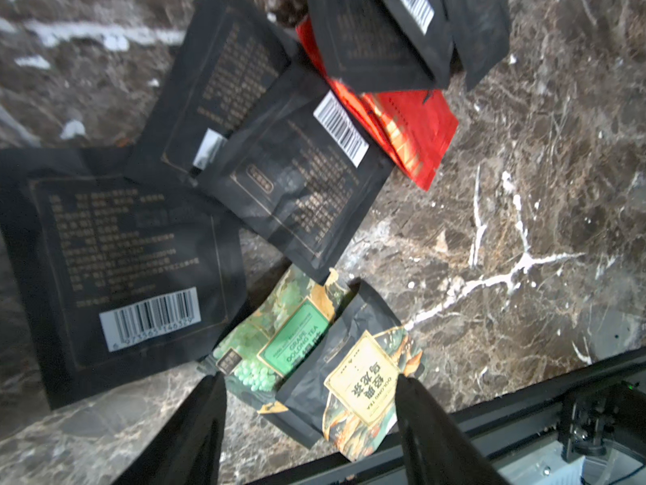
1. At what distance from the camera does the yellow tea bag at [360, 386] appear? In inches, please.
6.5 in.
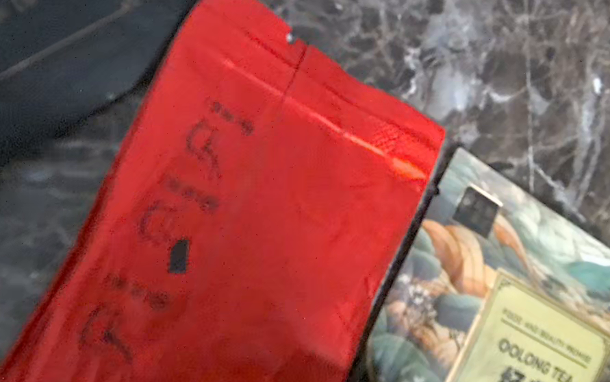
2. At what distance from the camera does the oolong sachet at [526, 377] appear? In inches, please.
3.8 in.
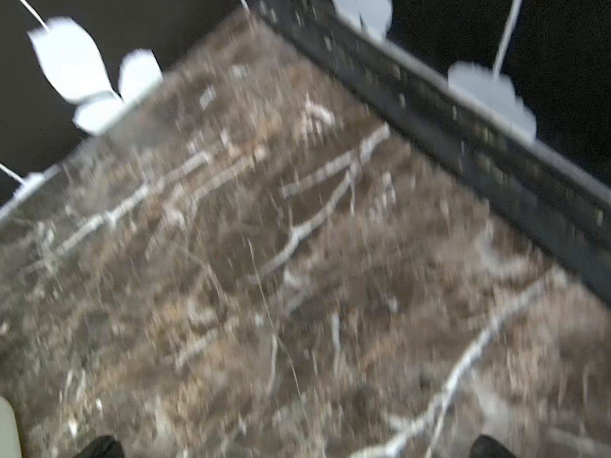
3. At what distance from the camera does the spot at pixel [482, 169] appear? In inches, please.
11.8 in.
